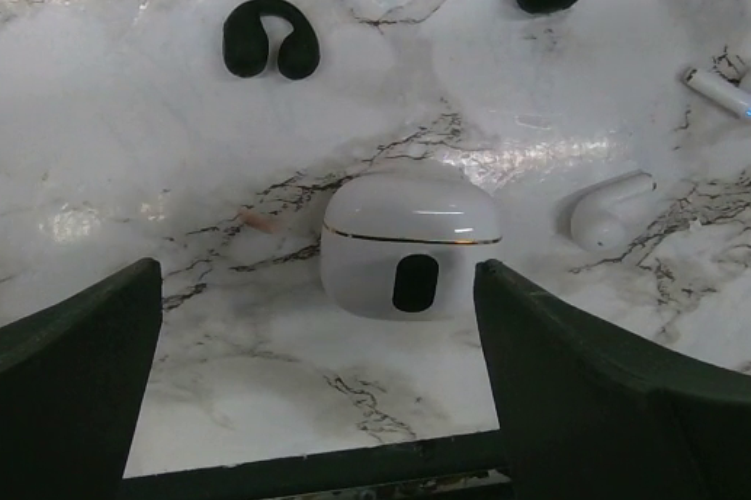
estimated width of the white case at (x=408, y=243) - 5.3 centimetres.
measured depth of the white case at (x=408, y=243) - 16.2 centimetres.
